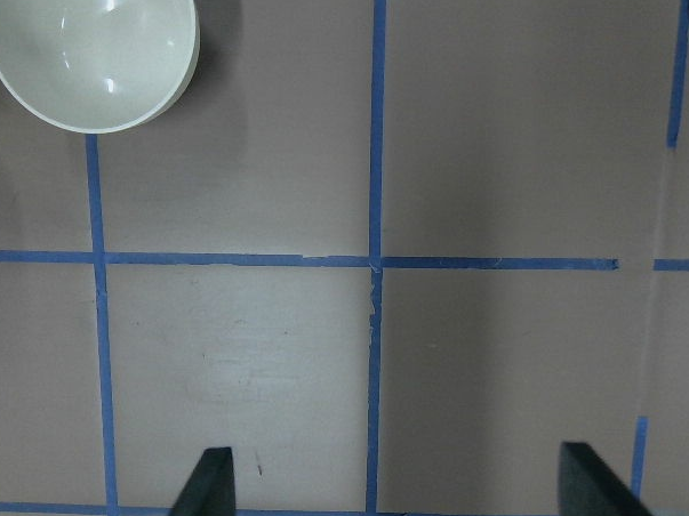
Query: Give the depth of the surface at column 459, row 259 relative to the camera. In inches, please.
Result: 17.9 inches.
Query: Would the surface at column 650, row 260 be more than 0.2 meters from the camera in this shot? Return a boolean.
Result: True
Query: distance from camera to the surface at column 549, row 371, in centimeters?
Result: 46.5 centimeters.
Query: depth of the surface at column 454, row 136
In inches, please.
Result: 17.3 inches.
